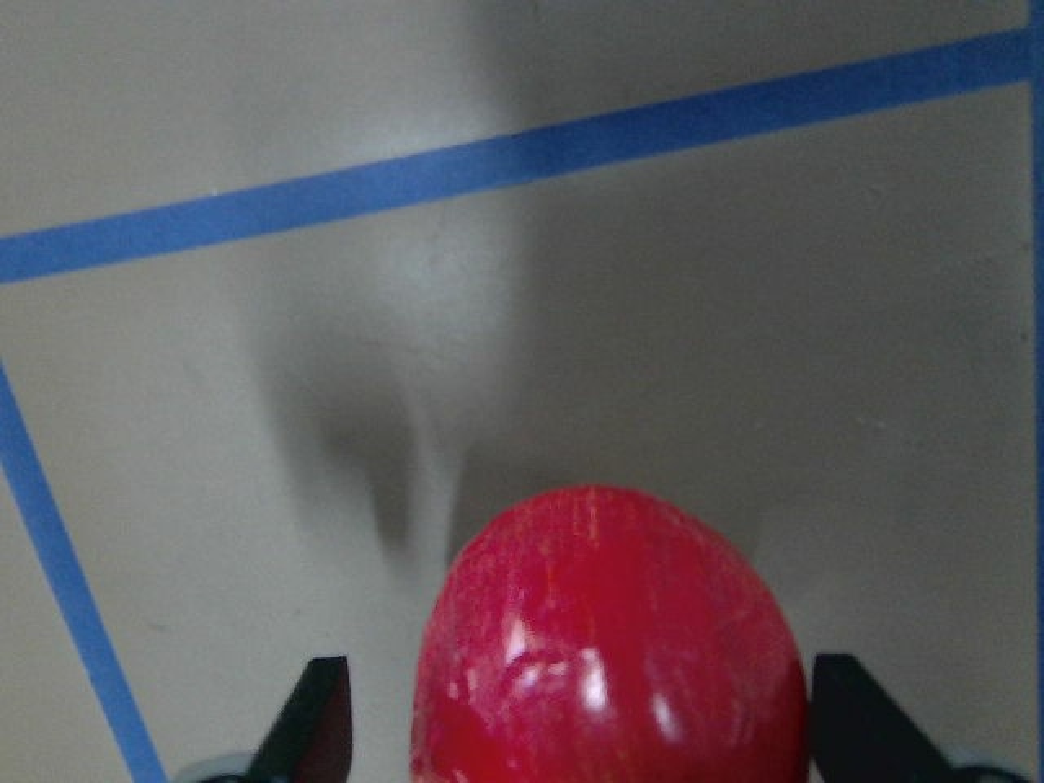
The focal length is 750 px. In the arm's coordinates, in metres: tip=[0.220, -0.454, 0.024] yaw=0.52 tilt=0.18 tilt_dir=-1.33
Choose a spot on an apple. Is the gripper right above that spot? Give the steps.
Apple: pixel (610, 635)
Going straight down, the gripper lands at: (582, 599)
Error right in the picture ≈ 0.004 m
Error up in the picture ≈ 0.023 m (as if seen from straight overhead; perspective puts the point's pixel below the landing spot)
Picture right, in the arm's axes = (cos(yaw), sin(yaw)) = (cos(0.52), sin(0.52)) = (0.868, 0.497)
Picture up, in the arm's axes = (-sin(yaw), cos(yaw)) = (-0.497, 0.868)
Move = error right · picture right + error up · picture up = 0.004 · (0.868, 0.497) + 0.023 · (-0.497, 0.868) = (-0.008, 0.022) m
Target = tip + move = (0.220, -0.454) + (-0.008, 0.022) = (0.212, -0.432) m
Length of the move = √((-0.008)² + 0.022²) = 0.023 m
Lined up (within 0.02 m)? 0.023 ≥ 0.02, so no
